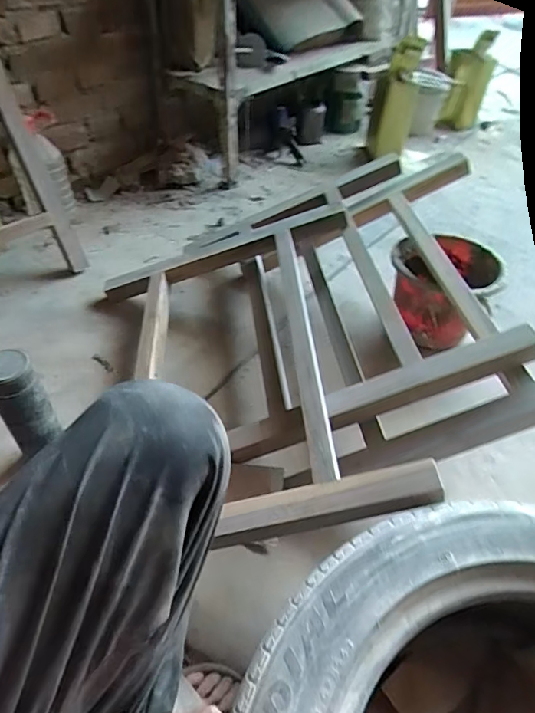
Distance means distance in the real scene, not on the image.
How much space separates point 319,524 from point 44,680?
36.6cm

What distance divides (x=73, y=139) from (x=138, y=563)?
4.604 feet

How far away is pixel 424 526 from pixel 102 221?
47.80 inches

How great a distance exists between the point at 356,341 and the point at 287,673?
759mm

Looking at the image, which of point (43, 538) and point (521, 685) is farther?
point (521, 685)

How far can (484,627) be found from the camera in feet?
1.975

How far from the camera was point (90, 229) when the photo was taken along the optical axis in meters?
1.332

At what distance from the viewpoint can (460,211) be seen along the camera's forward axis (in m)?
1.499

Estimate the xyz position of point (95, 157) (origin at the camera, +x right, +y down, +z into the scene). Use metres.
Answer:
(-0.575, -0.664, 1.617)

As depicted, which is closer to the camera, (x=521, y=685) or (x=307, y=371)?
(x=521, y=685)

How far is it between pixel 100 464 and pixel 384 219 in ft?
4.073

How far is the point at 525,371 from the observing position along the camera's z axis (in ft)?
2.254

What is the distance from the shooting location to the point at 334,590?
468mm

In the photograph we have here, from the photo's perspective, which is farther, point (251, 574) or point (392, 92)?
point (392, 92)

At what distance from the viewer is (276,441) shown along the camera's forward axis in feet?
2.441

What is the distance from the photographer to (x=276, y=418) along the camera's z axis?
750mm

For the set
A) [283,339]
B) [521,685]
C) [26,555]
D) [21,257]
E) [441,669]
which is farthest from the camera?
[21,257]

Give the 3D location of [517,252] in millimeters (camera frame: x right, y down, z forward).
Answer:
(712, -295, 1377)

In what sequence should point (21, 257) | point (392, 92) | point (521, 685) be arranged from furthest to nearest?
point (392, 92), point (21, 257), point (521, 685)

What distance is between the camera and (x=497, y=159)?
5.986 ft

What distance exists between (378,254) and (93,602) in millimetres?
1199

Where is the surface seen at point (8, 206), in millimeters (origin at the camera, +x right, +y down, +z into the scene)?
(-727, -420, 1356)

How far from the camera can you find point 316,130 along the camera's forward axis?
1.921m
